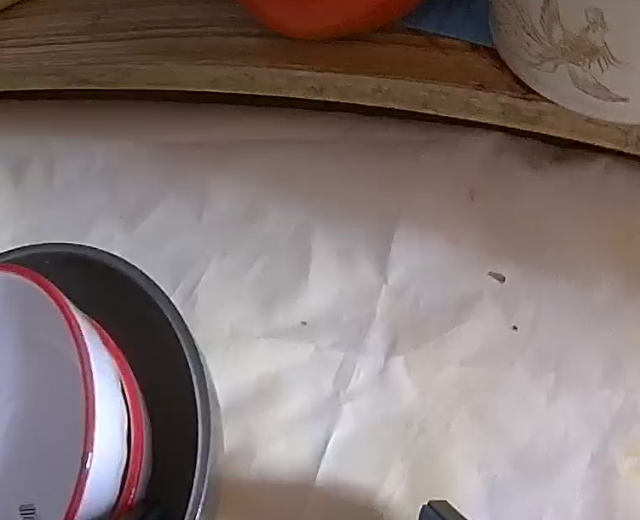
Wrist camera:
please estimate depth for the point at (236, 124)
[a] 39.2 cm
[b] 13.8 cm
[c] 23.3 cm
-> c
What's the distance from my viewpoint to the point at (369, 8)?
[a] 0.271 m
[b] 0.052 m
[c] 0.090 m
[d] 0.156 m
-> d
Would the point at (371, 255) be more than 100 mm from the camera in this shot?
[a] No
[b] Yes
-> b
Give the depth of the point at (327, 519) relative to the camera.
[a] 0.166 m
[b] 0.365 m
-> a
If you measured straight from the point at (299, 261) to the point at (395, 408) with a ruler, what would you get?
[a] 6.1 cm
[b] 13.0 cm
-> a
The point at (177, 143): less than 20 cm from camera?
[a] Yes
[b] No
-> b
